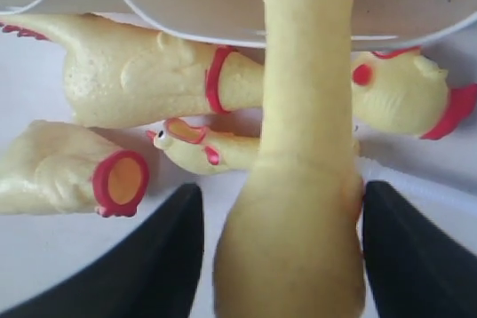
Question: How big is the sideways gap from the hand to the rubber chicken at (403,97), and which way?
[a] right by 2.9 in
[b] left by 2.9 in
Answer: a

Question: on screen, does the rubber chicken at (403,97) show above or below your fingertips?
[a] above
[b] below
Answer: a

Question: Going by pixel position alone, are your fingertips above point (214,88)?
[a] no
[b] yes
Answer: a

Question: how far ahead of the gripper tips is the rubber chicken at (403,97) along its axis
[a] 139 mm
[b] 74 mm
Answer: a

